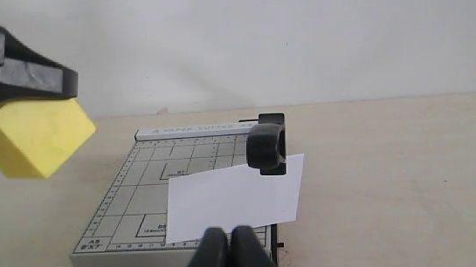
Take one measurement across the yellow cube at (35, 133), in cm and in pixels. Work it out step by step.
Physical size ≈ 5.2 cm
Endpoints: (5, 102), (63, 162)
Size in the image = √((63 - 5)² + (162 - 102)²) = 83 px
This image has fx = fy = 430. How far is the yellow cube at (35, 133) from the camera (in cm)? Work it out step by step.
Distance = focal length · physical size / size in the image = 430 · 5.2 / 83 = 26.9 cm
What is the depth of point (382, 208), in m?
0.444
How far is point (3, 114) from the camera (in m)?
0.269
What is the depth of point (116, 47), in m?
0.674
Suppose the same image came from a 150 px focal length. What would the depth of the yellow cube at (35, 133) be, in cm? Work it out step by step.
Distance = focal length · physical size / size in the image = 150 · 5.2 / 83 = 9.4 cm
